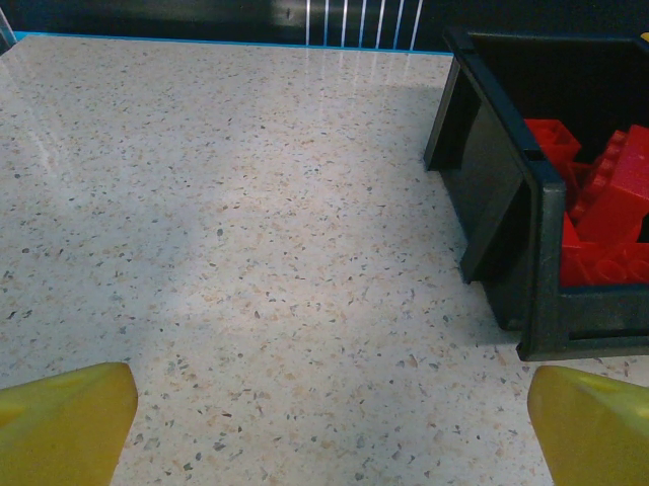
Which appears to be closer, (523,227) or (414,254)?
(523,227)

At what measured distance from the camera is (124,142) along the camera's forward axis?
26.9cm

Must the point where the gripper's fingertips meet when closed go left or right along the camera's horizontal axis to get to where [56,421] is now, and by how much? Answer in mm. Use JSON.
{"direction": "left", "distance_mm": 48}

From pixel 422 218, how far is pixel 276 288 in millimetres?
98

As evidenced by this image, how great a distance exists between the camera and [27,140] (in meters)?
0.265

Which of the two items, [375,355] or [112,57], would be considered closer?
[375,355]

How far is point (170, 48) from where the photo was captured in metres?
0.368

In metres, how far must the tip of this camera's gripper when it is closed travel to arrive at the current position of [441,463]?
0.085

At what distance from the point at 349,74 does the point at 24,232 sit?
0.273 m

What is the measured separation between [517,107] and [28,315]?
29.9 cm

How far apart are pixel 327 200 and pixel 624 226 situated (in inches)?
5.92

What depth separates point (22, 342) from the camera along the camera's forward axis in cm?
17.0

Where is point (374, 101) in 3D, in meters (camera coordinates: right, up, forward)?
(0.041, 0.115, 0.321)

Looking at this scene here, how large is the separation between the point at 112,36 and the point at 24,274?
1.002 feet

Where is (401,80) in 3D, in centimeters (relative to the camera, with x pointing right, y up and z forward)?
(6.8, 14.4, 34.9)

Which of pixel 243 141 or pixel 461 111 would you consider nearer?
pixel 461 111

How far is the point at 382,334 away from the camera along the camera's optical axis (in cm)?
18.2

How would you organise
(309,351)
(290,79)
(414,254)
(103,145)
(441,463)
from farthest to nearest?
1. (290,79)
2. (103,145)
3. (414,254)
4. (309,351)
5. (441,463)

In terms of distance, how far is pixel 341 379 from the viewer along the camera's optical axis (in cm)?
16.7

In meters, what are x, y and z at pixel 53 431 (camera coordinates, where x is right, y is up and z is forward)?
(-0.047, -0.033, 0.068)

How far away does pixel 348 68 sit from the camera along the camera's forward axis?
14.12 inches

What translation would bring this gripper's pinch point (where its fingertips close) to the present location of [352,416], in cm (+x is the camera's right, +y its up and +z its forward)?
(1.0, -3.6, 6.4)

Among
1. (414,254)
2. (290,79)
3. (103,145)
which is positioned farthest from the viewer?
(290,79)

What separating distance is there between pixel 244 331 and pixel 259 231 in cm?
6.2

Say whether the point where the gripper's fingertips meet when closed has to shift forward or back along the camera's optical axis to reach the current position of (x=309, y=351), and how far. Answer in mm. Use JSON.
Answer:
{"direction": "forward", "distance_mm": 82}

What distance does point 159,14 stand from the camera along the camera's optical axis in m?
0.395

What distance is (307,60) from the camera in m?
0.365
